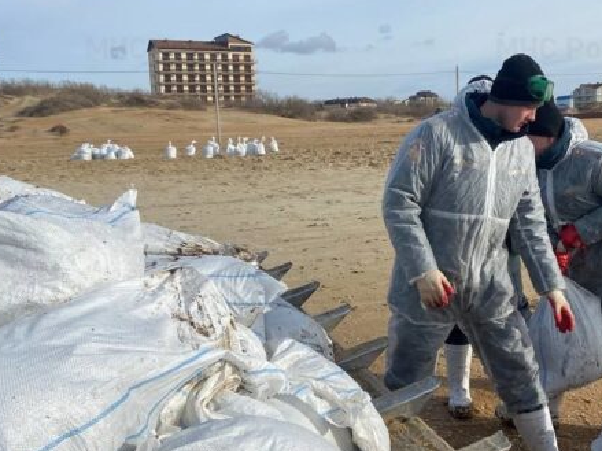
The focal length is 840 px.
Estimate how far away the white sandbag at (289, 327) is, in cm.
360.7
